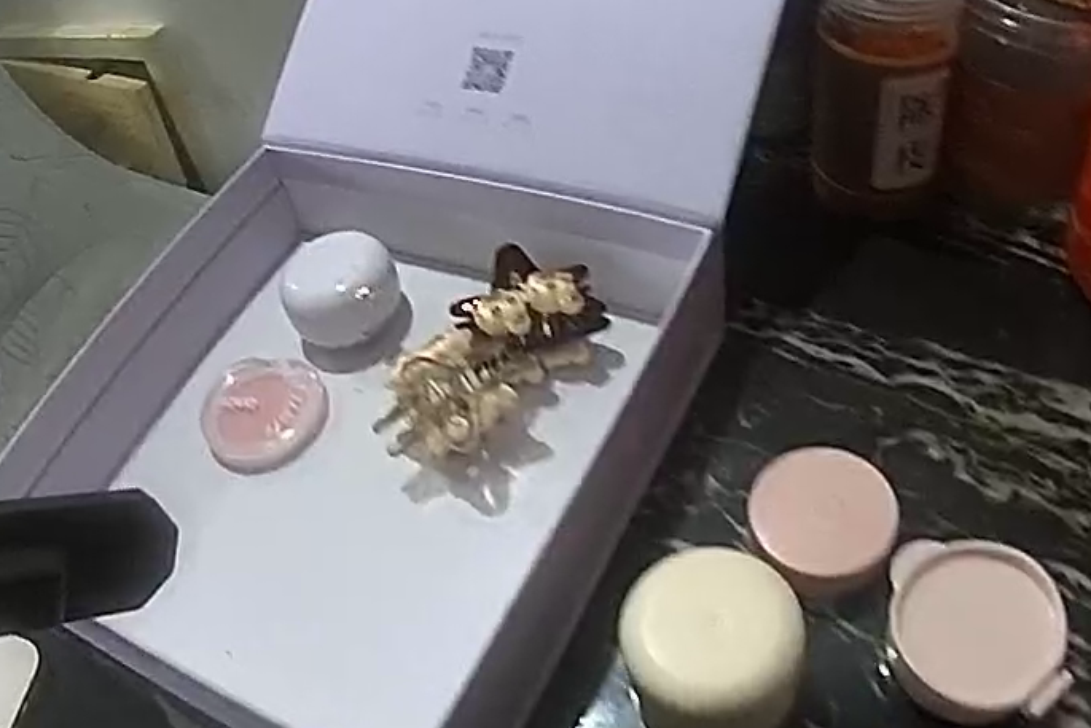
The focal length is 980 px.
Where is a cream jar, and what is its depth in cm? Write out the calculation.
Position in the image: (711, 649)
Edges: (629, 686), (804, 618)
Apparent size = √((804 − 629)² + (686 − 618)²) = 188 px
Physical size ≈ 5.3 cm
Depth = focal length × physical size ÷ apparent size = 980 × 5.3 ÷ 188 = 27.6 cm
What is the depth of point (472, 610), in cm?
33.7
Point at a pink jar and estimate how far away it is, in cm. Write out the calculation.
Position in the image: (822, 521)
Edges: (770, 461), (881, 573)
Apparent size = √((881 − 770)² + (573 − 461)²) = 158 px
Physical size ≈ 5.5 cm
Depth = focal length × physical size ÷ apparent size = 980 × 5.5 ÷ 158 = 34.1 cm
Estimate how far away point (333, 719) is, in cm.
31.8
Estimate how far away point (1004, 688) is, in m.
0.286
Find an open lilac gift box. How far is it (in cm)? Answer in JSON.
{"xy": [500, 677], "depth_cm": 28.3}
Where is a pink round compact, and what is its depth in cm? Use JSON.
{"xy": [265, 410], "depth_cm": 38.0}
